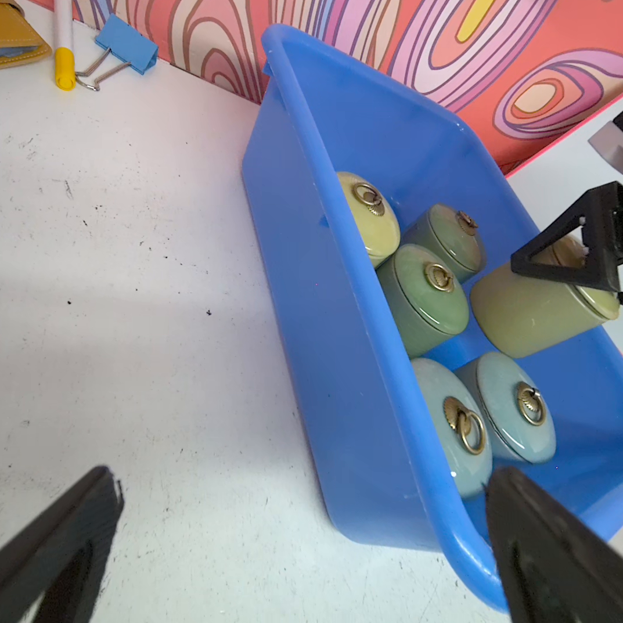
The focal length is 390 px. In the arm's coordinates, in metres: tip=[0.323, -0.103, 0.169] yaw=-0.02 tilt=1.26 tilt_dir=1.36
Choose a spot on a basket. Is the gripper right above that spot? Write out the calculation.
Basket: at (345, 409)
Going straight down, the gripper lands at: (137, 568)
Offset right in the image ~ 0.085 m
Offset up in the image ~ 0.071 m
Image right, in the arm's axes = (cos(yaw), sin(yaw)) = (cos(-0.02), sin(-0.02)) = (1.000, -0.020)
Image up, in the arm's axes = (-sin(yaw), cos(yaw)) = (0.020, 1.000)
Move = offset right * image right + offset up * image up = 0.085 * (1.000, -0.020) + 0.071 * (0.020, 1.000) = (0.086, 0.069) m
New position = tip + move = (0.323, -0.103) + (0.086, 0.069) = (0.409, -0.034) m
Length of the move = sqrt(0.086**2 + 0.069**2) = 0.110 m
Lined up (within 0.02 m)? 0.110 >= 0.02, so no
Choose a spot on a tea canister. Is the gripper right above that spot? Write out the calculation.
Tea canister: at (526, 312)
Going straight down, the gripper lands at: (137, 568)
Offset right in the image ~ 0.260 m
Offset up in the image ~ 0.177 m
Image right, in the arm's axes = (cos(yaw), sin(yaw)) = (cos(-0.02), sin(-0.02)) = (1.000, -0.020)
Image up, in the arm's axes = (-sin(yaw), cos(yaw)) = (0.020, 1.000)
Move = offset right * image right + offset up * image up = 0.260 * (1.000, -0.020) + 0.177 * (0.020, 1.000) = (0.264, 0.172) m
New position = tip + move = (0.323, -0.103) + (0.264, 0.172) = (0.587, 0.069) m
Length of the move = sqrt(0.264**2 + 0.172**2) = 0.315 m
Lined up (within 0.02 m)? 0.315 >= 0.02, so no
